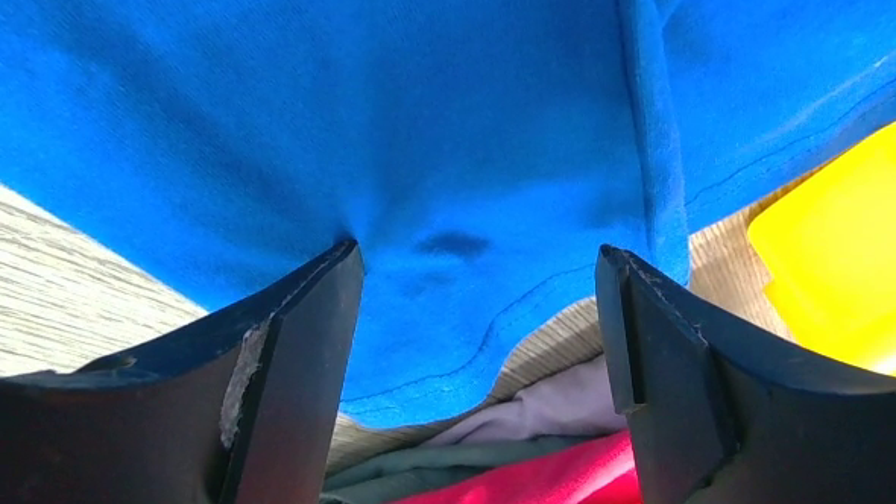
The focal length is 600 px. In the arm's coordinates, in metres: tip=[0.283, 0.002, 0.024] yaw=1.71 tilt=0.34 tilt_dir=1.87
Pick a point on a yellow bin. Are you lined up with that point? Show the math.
Yellow bin: pixel (866, 249)
Going straight down, the gripper lands at: (470, 239)
Offset right in the picture: about 0.111 m
Offset up in the picture: about -0.016 m
Picture right, in the arm's axes = (cos(yaw), sin(yaw)) = (cos(1.71), sin(1.71)) = (-0.139, 0.990)
Picture up, in the arm's axes = (-sin(yaw), cos(yaw)) = (-0.990, -0.139)
Move = offset right * picture right + offset up * picture up = 0.111 * (-0.139, 0.990) + (-0.016) * (-0.990, -0.139) = (0.000, 0.112) m
New position = tip + move = (0.283, 0.002) + (0.000, 0.112) = (0.283, 0.114) m
Length of the move = sqrt(0.000^2 + 0.112^2) = 0.112 m
Lined up (within 0.02 m)? 0.112 >= 0.02, so no
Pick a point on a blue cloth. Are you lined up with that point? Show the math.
Blue cloth: pixel (483, 49)
Going straight down, the gripper lands at: (470, 239)
Offset right in the picture: about 0.005 m
Offset up in the picture: about 0.056 m
Picture right, in the arm's axes = (cos(yaw), sin(yaw)) = (cos(1.71), sin(1.71)) = (-0.139, 0.990)
Picture up, in the arm's axes = (-sin(yaw), cos(yaw)) = (-0.990, -0.139)
Move = offset right * picture right + offset up * picture up = 0.005 * (-0.139, 0.990) + 0.056 * (-0.990, -0.139) = (-0.056, -0.003) m
New position = tip + move = (0.283, 0.002) + (-0.056, -0.003) = (0.227, -0.001) m
Length of the move = sqrt((-0.056)^2 + (-0.003)^2) = 0.056 m
Lined up (within 0.02 m)? 0.056 >= 0.02, so no
